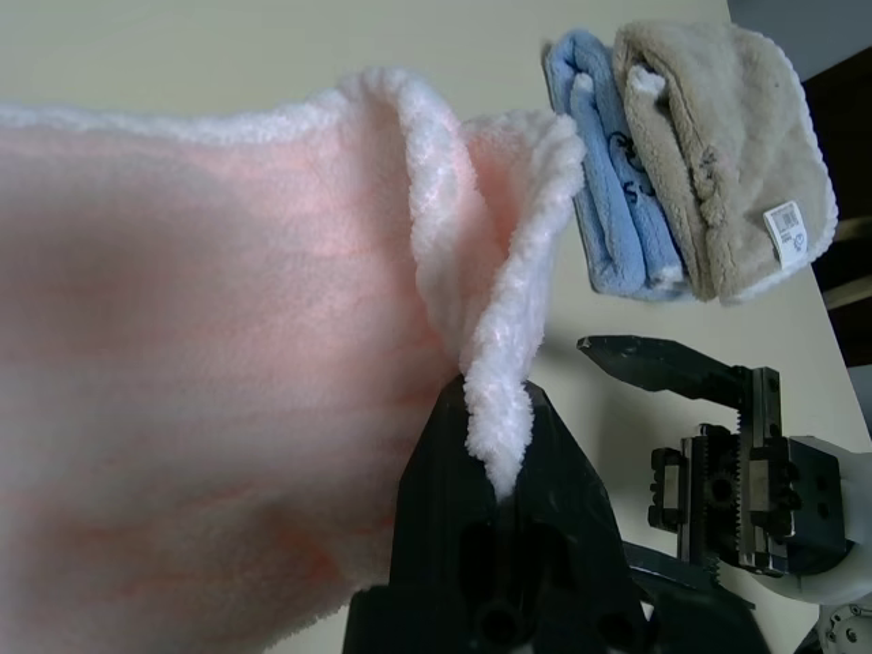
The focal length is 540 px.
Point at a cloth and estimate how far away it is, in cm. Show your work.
Position in the image: (715, 108)
Edge pixels: (691, 25), (770, 285)
Size in pixels = √((770 − 691)² + (285 − 25)²) = 272 px
Physical size ≈ 15.8 cm
Depth = focal length × physical size ÷ size in pixels = 540 × 15.8 ÷ 272 = 31.4 cm
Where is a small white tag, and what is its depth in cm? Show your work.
Position in the image: (785, 225)
Edge pixels: (779, 206), (798, 260)
Size in pixels = √((798 − 779)² + (260 − 206)²) = 57 px
Physical size ≈ 3.2 cm
Depth = focal length × physical size ÷ size in pixels = 540 × 3.2 ÷ 57 = 30.3 cm
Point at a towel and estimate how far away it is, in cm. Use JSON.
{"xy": [247, 299], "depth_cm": 14.6}
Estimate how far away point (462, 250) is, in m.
0.12
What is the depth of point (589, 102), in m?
0.32
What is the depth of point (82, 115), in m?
0.14
